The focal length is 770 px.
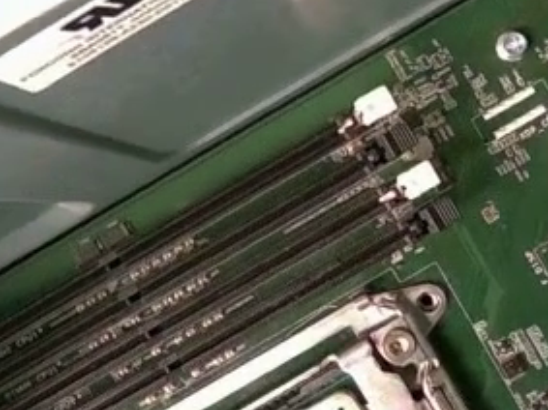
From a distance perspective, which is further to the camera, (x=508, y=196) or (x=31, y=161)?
(x=508, y=196)

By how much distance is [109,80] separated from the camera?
0.374 ft

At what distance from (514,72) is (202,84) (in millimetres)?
91

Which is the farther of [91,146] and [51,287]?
[51,287]

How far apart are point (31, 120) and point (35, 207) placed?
80mm

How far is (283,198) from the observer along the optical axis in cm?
19.8

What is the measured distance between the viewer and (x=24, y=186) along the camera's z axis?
14.3 cm

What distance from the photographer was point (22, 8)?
0.06 meters

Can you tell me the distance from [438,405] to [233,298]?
0.06m

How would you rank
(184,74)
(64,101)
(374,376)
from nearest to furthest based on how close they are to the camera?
(64,101) → (184,74) → (374,376)

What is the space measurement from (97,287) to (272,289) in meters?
0.05

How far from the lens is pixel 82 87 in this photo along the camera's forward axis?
0.362 feet

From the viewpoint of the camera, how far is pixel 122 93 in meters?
0.12

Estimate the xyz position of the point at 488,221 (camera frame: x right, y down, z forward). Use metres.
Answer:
(0.056, 0.004, 0.195)

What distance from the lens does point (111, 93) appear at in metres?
0.12

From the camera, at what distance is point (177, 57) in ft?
0.40

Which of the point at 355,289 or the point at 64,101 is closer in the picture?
the point at 64,101

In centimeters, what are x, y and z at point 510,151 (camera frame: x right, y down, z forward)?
(6.1, -1.4, 19.5)

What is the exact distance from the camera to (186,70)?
132 mm

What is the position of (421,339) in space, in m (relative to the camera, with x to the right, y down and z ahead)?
(0.037, 0.034, 0.192)

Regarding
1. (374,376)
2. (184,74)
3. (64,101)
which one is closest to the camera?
(64,101)

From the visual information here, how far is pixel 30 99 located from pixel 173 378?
0.12 meters

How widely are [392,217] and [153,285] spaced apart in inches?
2.52
